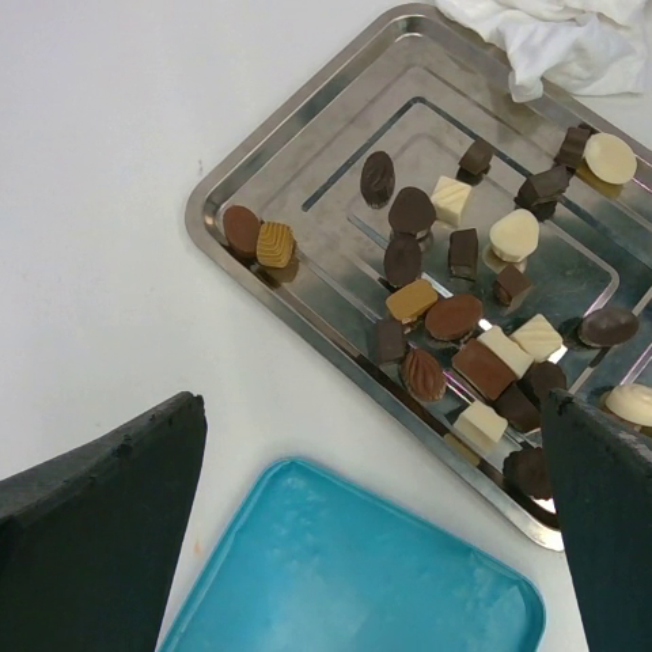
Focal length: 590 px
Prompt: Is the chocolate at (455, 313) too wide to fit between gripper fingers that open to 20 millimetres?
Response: Yep

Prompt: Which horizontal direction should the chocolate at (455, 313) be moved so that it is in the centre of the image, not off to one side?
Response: Left

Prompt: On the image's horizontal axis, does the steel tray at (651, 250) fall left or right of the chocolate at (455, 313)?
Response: Right

